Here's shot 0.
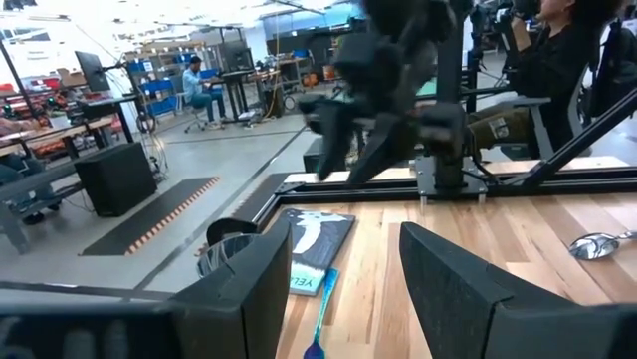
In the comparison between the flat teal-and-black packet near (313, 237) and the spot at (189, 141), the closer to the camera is the flat teal-and-black packet near (313, 237).
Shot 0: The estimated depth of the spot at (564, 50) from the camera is 1.41 m.
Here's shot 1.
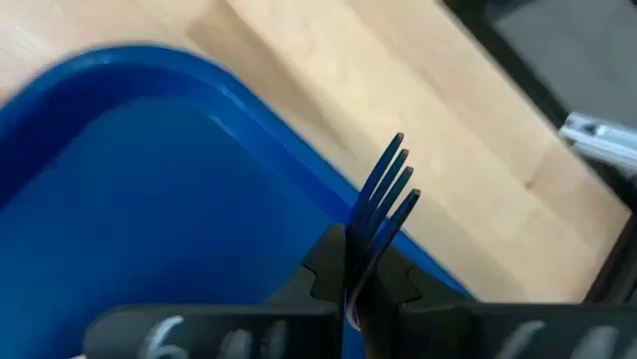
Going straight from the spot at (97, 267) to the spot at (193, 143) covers 0.08 m.
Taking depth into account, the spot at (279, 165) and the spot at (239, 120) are 0.04 m apart.
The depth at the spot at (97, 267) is 0.17 m.
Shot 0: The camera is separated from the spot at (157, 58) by 5.03 m.
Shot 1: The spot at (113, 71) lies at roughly 0.17 m from the camera.
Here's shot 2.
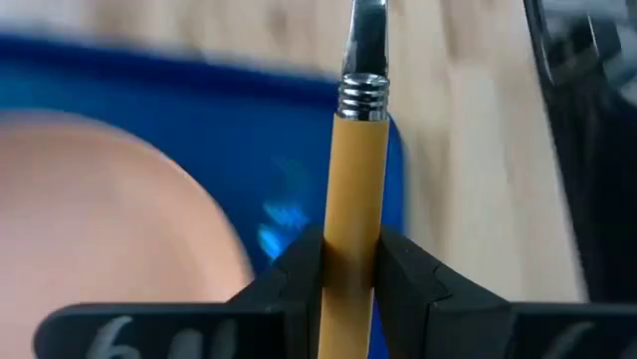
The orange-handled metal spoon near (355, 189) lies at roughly 0.08 m from the camera.
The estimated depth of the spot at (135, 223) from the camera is 0.23 m.
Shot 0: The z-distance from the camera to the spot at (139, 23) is 4.87 m.
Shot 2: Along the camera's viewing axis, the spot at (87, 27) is 0.26 m out.
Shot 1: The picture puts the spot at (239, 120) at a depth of 0.19 m.
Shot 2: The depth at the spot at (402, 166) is 0.27 m.
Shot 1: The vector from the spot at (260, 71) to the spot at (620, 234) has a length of 0.34 m.
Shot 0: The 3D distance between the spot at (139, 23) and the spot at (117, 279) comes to 4.39 m.
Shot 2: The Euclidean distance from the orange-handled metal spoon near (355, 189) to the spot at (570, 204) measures 0.30 m.
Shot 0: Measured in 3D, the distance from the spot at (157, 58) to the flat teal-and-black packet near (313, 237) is 5.52 m.
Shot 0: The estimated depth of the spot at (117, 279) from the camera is 2.06 m.
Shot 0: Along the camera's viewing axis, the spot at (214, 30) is 5.16 m out.
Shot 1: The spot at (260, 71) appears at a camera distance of 0.19 m.
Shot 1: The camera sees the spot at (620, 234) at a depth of 0.29 m.
